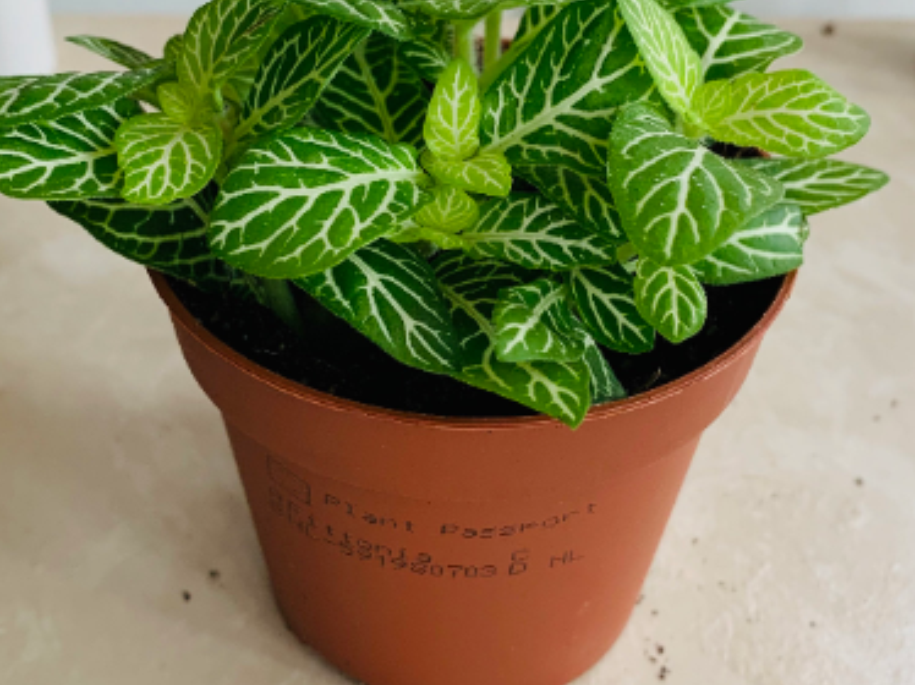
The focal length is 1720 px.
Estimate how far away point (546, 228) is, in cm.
30.9
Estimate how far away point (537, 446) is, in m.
0.313
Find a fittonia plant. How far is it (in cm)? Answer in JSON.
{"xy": [451, 128], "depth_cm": 30.0}
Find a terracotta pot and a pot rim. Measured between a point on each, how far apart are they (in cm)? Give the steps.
Terracotta pot: at (456, 524), depth ≈ 33.3 cm
Pot rim: at (446, 419), depth ≈ 31.0 cm
Difference across the image ≈ 2.3 cm
Depth difference = 33.3 - 31.0 = 2.3 cm
Straight-line distance = √(difference across the image² + depth difference²) = √(2.3² + 2.3²) = 3.3 cm
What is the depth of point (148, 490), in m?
0.438
